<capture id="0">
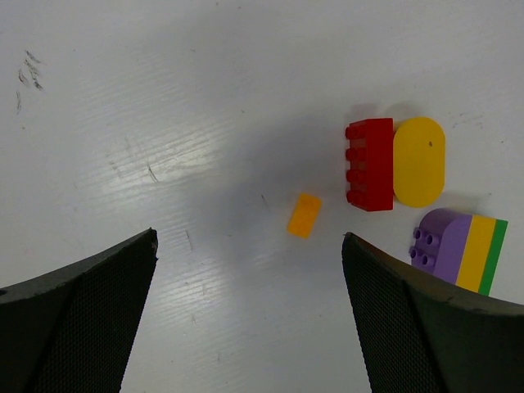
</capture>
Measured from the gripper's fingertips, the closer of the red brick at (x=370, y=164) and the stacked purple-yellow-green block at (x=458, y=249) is the red brick.
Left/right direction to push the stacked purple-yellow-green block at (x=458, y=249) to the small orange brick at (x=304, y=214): left.
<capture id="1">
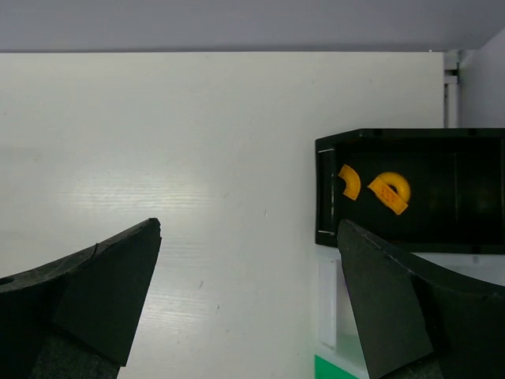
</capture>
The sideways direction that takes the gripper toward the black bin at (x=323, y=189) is right.
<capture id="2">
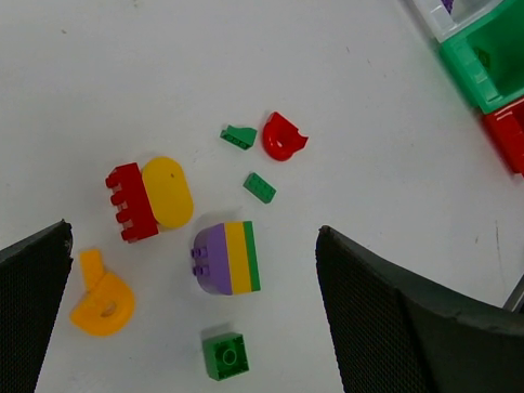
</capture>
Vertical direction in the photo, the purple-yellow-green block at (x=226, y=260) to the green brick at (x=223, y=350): down.
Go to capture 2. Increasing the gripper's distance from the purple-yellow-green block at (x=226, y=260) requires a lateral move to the left.
